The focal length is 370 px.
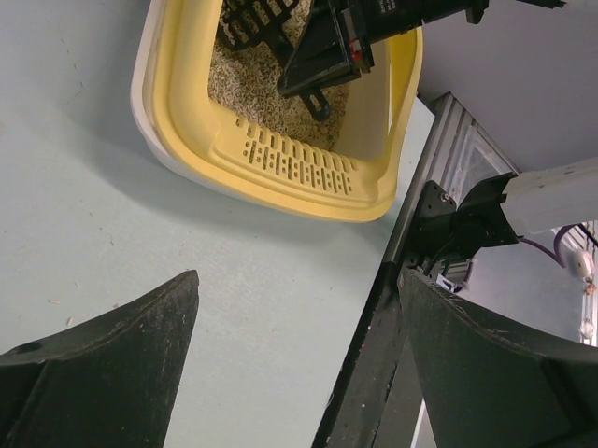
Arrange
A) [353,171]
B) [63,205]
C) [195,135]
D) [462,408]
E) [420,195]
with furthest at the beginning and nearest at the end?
1. [420,195]
2. [353,171]
3. [63,205]
4. [195,135]
5. [462,408]

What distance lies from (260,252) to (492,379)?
0.340 meters

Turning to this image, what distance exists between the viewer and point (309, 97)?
16.06 inches

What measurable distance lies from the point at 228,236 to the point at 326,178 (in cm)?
12.2

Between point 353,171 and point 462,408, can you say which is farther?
point 353,171

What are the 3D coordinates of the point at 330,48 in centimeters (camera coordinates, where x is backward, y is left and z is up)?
(-34.9, -2.7, 17.2)

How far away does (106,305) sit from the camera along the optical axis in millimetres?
316

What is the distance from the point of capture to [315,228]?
17.65 inches

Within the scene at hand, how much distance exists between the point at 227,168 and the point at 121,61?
0.592 feet

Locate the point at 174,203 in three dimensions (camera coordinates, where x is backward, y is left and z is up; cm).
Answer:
(-36.6, 12.9, 2.4)

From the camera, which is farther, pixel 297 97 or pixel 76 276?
pixel 297 97

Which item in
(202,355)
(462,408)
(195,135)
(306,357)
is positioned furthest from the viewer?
(306,357)

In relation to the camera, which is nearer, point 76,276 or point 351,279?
point 76,276

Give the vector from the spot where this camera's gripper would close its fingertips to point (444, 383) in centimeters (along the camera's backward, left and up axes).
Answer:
(5.0, -4.1, -2.5)

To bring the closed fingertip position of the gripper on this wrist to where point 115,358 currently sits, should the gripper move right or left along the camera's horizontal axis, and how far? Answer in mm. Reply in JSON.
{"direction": "left", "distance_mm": 40}

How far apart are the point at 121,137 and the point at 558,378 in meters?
0.383

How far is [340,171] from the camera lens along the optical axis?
0.367 metres

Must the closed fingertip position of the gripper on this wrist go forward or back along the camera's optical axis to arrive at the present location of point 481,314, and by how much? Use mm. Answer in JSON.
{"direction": "back", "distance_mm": 57}

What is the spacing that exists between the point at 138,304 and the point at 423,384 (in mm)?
90

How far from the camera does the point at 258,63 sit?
16.85 inches

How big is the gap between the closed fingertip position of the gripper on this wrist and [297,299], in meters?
0.274

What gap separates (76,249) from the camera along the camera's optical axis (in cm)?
31.2

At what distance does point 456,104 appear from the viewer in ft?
2.222

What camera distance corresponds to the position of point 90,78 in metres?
0.349

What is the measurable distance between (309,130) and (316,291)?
0.203 metres

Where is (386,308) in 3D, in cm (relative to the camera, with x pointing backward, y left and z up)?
(-47.7, -11.0, -10.7)

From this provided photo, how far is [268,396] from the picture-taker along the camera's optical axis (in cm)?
37.3
